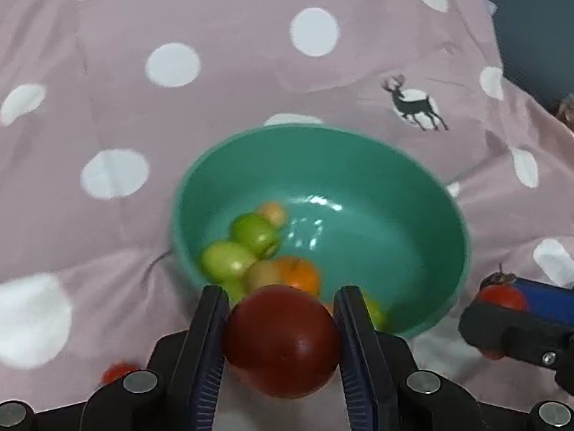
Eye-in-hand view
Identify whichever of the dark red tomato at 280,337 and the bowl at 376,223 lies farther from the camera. the bowl
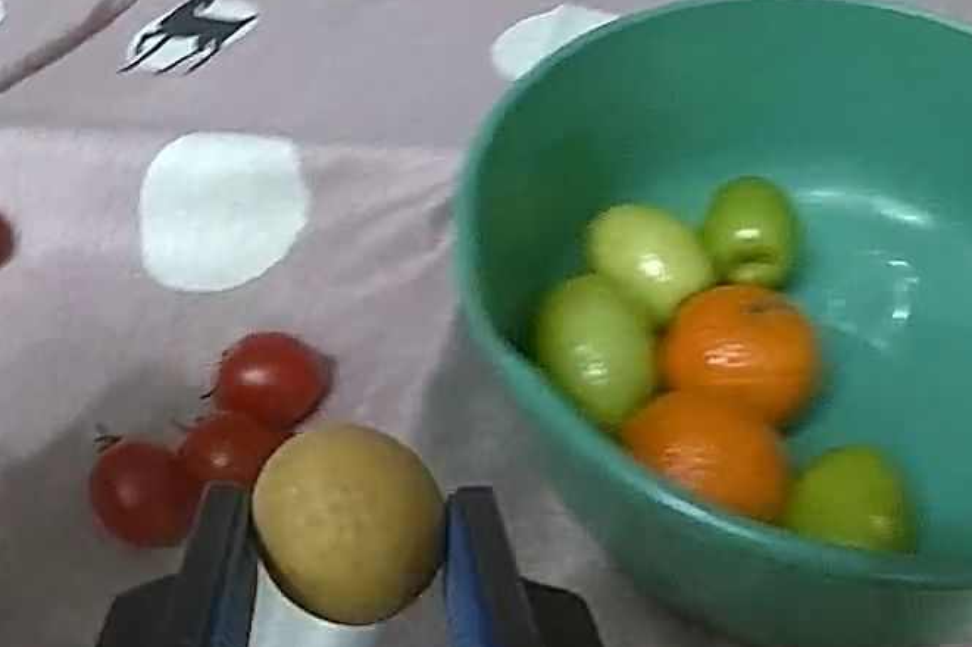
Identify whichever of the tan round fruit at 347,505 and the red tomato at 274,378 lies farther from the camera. the red tomato
